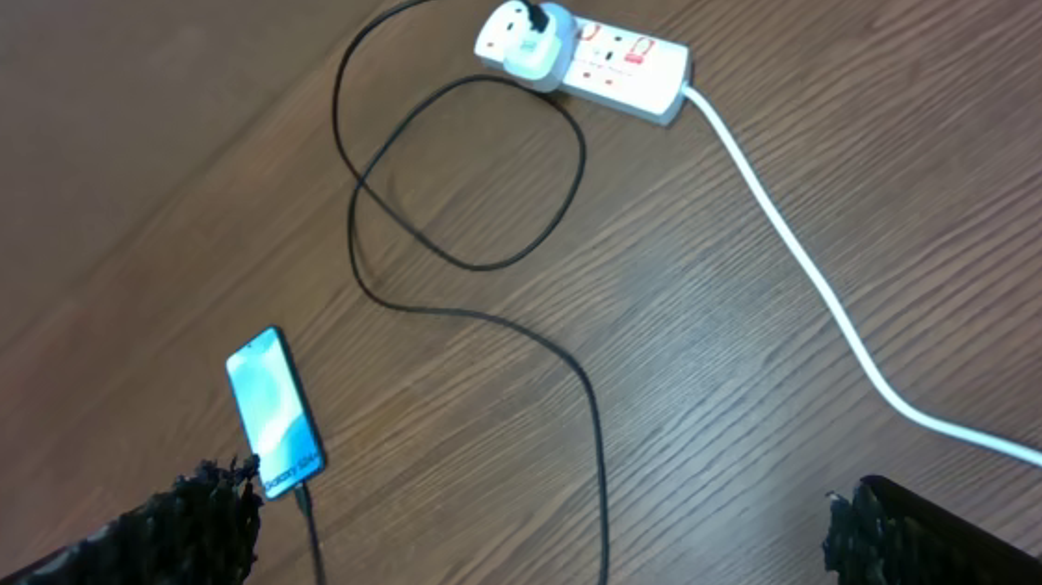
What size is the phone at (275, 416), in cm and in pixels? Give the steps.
Physical span ≈ 15.5 cm
Endpoints: (250, 341), (298, 484)
Apparent span = √((298 - 250)² + (484 - 341)²) = 151 px
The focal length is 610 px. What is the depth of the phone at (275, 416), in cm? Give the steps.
Depth = focal length · physical span / apparent span = 610 · 15.5 / 151 = 62.6 cm
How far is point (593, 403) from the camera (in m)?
0.488
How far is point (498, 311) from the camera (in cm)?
53.5
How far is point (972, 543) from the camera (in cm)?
7.0
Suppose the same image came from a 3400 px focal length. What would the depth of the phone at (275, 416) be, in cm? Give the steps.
Depth = focal length · physical span / apparent span = 3400 · 15.5 / 151 = 349.0 cm
